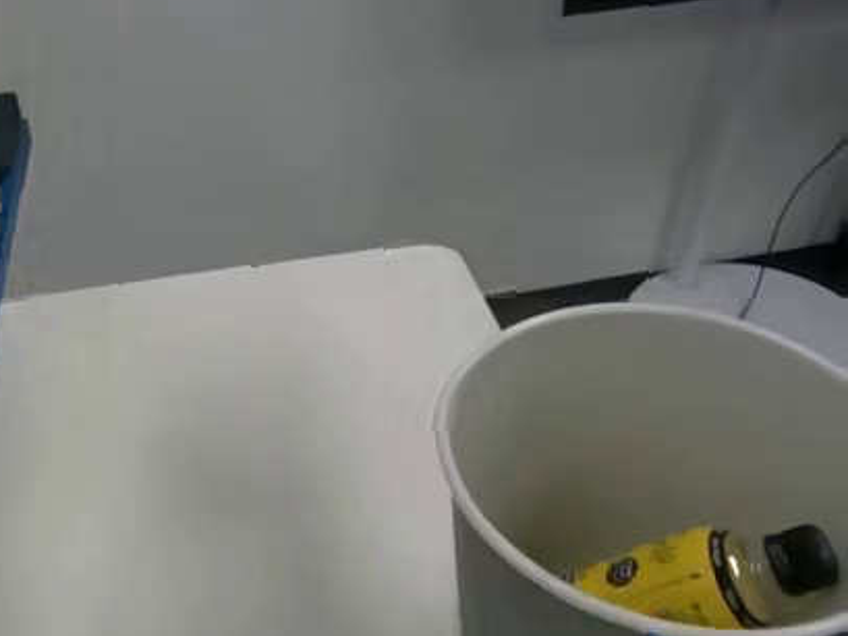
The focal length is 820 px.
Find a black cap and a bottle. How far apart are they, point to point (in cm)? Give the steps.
Black cap: at (805, 558), depth ~ 37.8 cm
Bottle: at (697, 576), depth ~ 39.9 cm
Gap in the image plane ~ 4.4 cm
Depth gap = 39.9 - 37.8 = 2.1 cm
Total distance = sqrt(gap in the image plane**2 + depth gap**2) = sqrt(4.4**2 + 2.1**2) = 4.9 cm
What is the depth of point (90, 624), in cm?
57.5
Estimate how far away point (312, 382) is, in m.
0.762
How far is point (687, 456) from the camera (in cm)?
47.0
